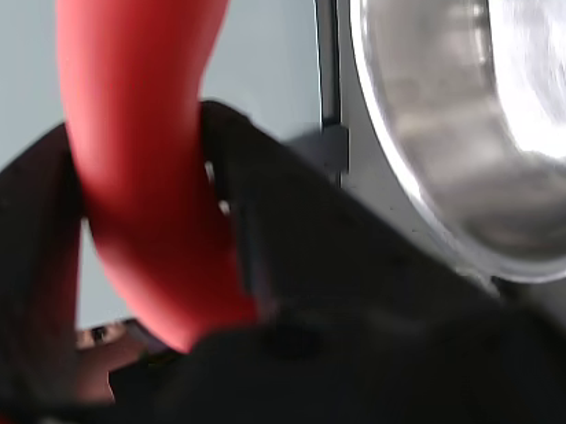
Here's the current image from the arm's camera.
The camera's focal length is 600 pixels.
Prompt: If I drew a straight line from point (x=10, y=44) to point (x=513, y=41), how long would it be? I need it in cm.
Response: ~38.8 cm

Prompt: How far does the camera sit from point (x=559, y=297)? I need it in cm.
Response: Looks like 37.1 cm.

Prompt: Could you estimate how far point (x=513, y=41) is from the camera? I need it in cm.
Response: Its depth is about 33.8 cm.

